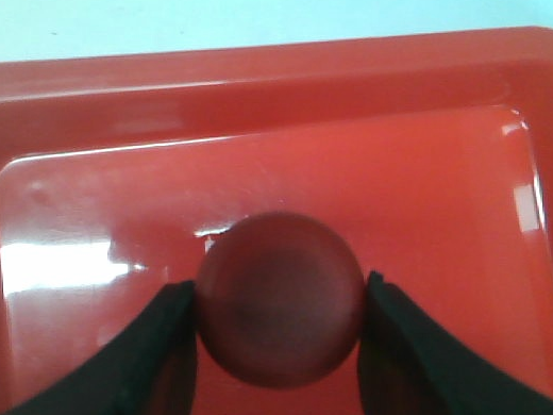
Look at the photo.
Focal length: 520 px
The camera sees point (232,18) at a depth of 21 cm.
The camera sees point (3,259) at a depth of 19 cm.
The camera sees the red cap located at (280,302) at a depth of 11 cm.
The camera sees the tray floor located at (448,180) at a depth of 23 cm.
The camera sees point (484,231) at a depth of 23 cm.
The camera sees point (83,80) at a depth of 17 cm.
